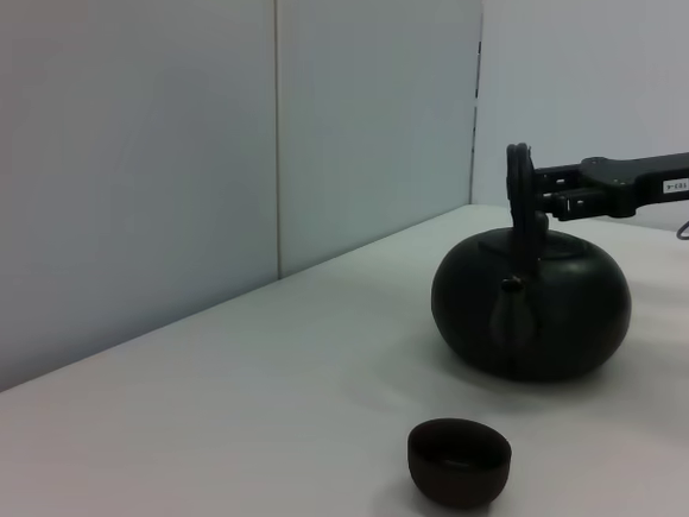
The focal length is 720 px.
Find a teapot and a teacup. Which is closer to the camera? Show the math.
Teapot: at (529, 309), depth: about 45.5 cm
Teacup: at (460, 460), depth: about 39.0 cm
Depths: 39.0 < 45.5
Closer to the camera: teacup
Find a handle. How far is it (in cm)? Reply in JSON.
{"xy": [517, 184], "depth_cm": 48.0}
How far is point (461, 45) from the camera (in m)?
0.91
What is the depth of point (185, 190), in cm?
59.2
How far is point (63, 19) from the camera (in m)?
0.48
